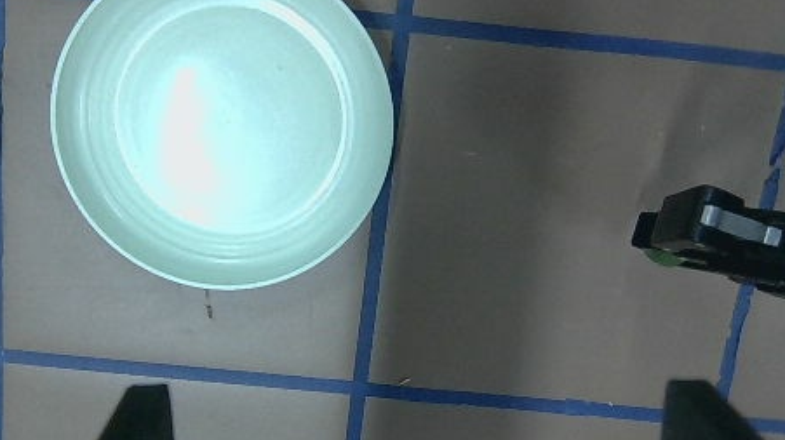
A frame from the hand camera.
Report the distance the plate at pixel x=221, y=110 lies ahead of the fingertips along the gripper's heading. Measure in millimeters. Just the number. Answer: 330
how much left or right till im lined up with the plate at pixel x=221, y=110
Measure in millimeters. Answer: left by 98
